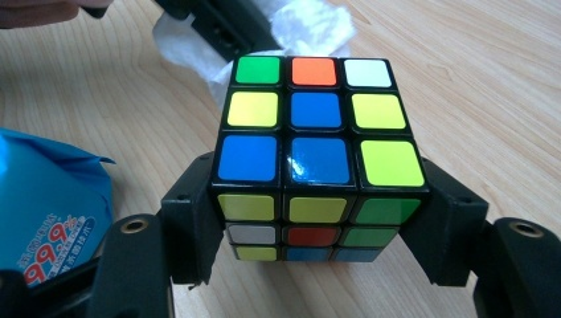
The distance from the camera to the spot at pixel (43, 32) exceeds that to the spot at pixel (185, 135) by 55 mm.
Relative to the camera, the spot at pixel (364, 256) sits at a depth of 97 mm.
In the real scene, the spot at pixel (437, 127) and the spot at pixel (347, 127) are separated by 135 mm, point to point.
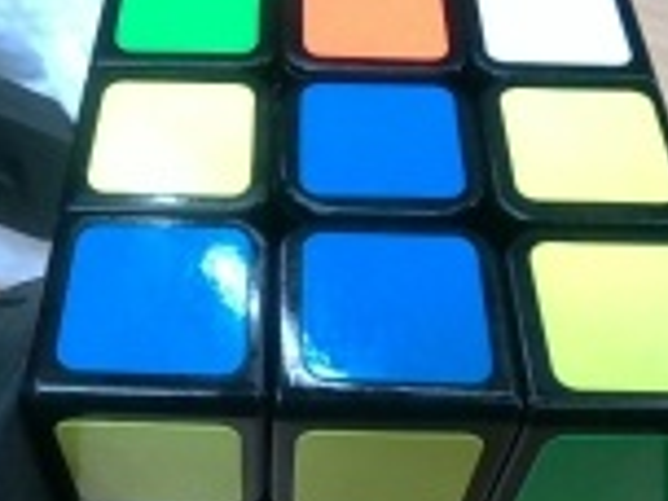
Relative to the camera, the spot at pixel (533, 494) sits at a depth of 72 mm.
In the real scene, the spot at pixel (441, 459) and the spot at pixel (138, 406) are separated by 22 mm, point to point.
